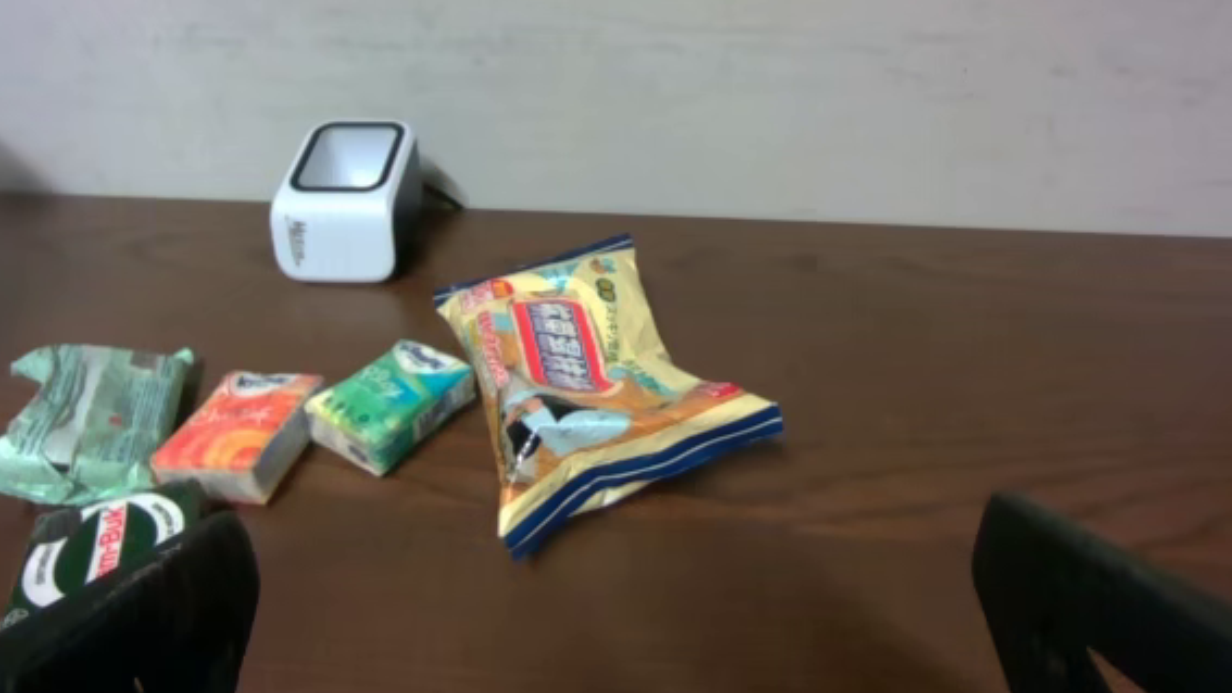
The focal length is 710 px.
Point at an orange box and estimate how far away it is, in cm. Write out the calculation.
Pixel: (240, 437)
Edge pixels: (189, 417), (305, 446)
Size in pixels = sqrt((305 - 189)**2 + (446 - 417)**2) = 120 px
Physical size ~ 5.7 cm
Depth = focal length * physical size / size in pixels = 710 * 5.7 / 120 = 33.7 cm
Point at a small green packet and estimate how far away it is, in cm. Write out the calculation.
Pixel: (403, 405)
Edge pixels: (332, 450), (446, 353)
Size in pixels = sqrt((446 - 332)**2 + (450 - 353)**2) = 150 px
Physical size ~ 7.4 cm
Depth = focal length * physical size / size in pixels = 710 * 7.4 / 150 = 35.0 cm
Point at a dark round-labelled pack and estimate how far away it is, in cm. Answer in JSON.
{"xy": [98, 546], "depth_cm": 27.7}
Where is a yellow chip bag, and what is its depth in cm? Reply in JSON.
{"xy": [587, 383], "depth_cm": 34.7}
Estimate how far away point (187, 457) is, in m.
0.314
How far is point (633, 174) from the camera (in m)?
0.595
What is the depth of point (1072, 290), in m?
0.491
